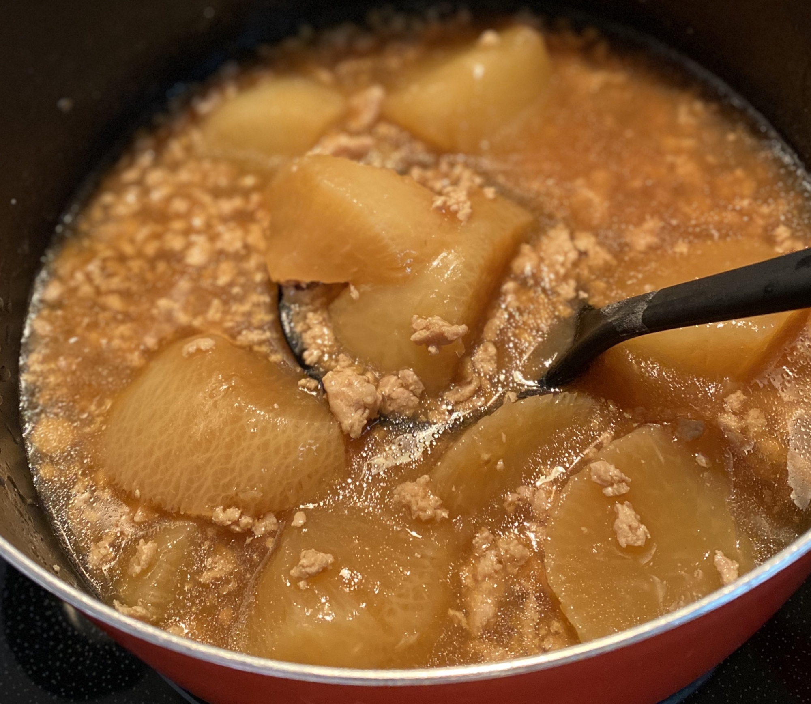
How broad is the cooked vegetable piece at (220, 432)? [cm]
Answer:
4.4 centimeters.
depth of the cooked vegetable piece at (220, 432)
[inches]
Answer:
11.8 inches.
